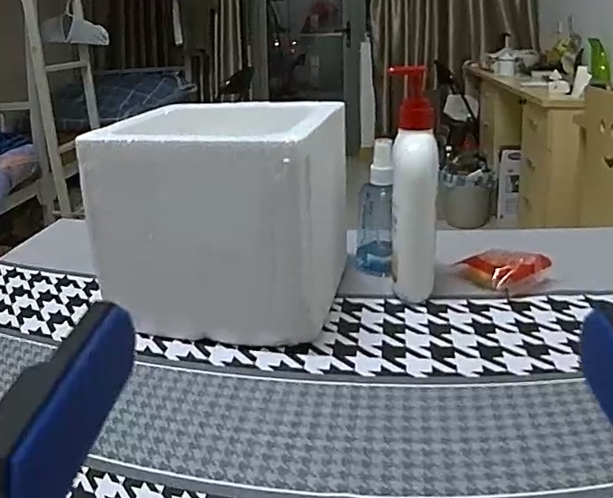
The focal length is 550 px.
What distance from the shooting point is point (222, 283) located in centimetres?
39.0

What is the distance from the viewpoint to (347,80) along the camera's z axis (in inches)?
154.45

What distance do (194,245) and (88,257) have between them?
25.1cm

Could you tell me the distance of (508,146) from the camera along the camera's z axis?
2586mm

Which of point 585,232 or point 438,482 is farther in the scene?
point 585,232

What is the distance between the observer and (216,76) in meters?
3.823

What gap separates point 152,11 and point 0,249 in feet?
7.940

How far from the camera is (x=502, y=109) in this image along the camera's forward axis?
2538 mm

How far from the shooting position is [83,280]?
51.8cm

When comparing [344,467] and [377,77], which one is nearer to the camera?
[344,467]

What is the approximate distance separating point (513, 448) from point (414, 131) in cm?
25.6

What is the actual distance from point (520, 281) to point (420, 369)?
0.459 ft

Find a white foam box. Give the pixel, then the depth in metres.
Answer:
(217,222), 0.369 metres

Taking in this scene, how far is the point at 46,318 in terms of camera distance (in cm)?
44.6

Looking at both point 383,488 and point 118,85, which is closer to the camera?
point 383,488

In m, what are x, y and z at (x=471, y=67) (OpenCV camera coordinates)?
(1.010, -1.096, 3.101)

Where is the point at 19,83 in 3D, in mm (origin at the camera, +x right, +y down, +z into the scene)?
(-1868, -971, 3041)

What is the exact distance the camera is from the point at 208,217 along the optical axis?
369 mm

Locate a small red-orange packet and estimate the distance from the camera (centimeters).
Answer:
(504, 266), 46.8 centimeters

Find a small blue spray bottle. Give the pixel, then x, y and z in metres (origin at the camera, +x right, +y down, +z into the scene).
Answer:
(378,213), at (0.066, -0.033, 0.504)
